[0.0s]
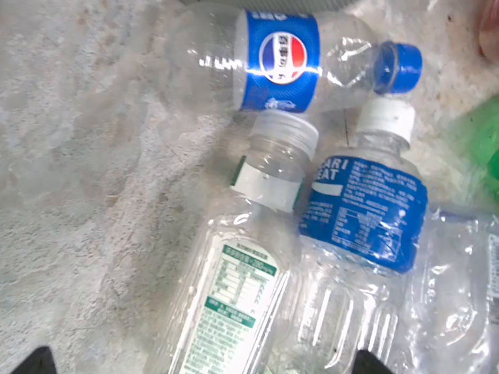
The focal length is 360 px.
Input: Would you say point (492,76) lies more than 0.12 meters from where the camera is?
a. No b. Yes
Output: b
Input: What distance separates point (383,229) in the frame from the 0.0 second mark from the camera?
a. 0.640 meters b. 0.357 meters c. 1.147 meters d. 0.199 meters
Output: d
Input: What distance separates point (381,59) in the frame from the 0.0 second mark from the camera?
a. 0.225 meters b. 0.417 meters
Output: a
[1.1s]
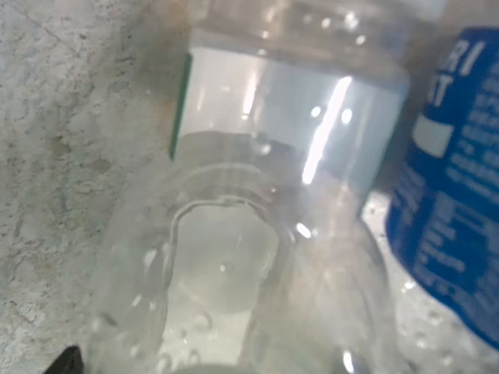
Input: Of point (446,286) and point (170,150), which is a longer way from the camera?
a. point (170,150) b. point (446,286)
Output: a
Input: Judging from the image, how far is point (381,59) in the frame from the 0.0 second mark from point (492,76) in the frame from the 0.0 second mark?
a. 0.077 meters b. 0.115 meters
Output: b
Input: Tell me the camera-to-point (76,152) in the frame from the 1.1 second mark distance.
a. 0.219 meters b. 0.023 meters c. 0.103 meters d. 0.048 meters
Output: c
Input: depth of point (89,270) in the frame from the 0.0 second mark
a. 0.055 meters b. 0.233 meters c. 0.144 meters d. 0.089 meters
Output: b
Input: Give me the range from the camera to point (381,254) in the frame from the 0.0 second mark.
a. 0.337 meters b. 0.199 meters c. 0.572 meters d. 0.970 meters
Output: b
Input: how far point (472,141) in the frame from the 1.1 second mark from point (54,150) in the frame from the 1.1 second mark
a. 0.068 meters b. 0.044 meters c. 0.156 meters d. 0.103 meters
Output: d
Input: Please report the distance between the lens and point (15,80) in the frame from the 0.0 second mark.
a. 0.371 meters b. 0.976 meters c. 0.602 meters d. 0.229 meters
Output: d
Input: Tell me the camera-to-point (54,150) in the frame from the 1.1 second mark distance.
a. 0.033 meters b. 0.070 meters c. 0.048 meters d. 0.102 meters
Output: d
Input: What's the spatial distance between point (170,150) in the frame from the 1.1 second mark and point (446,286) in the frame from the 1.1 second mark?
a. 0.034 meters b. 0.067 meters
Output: b
